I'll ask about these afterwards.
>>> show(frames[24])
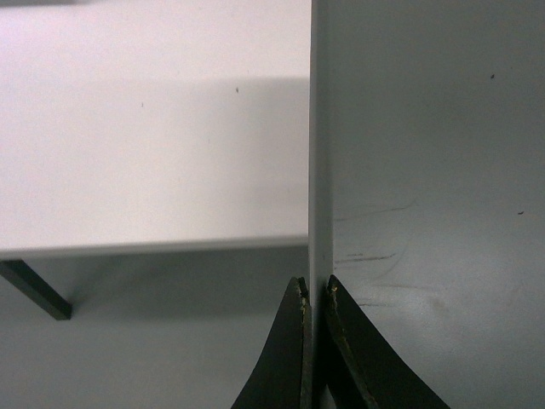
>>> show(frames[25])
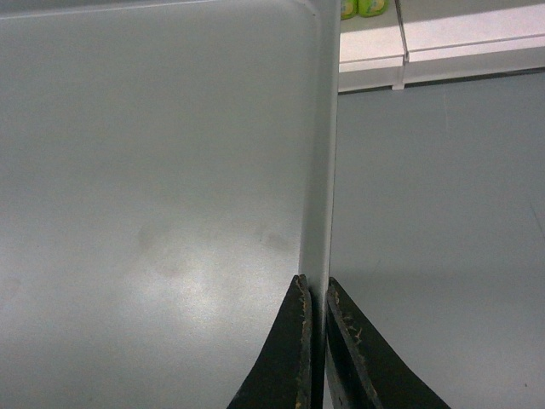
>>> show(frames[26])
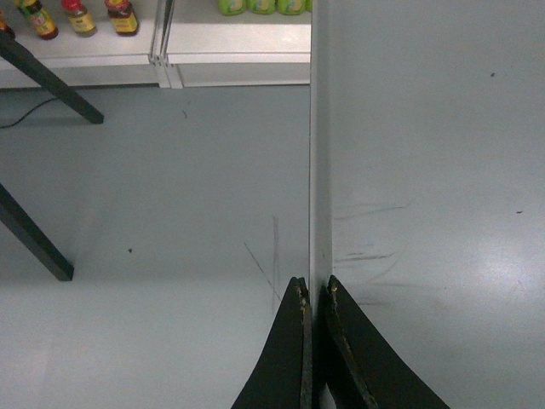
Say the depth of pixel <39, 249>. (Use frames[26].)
0.831 metres
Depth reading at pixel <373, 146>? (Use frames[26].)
0.127 metres
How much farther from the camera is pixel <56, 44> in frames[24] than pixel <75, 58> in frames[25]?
0.166 metres
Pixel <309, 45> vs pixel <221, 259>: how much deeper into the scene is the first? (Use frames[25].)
0.033 metres
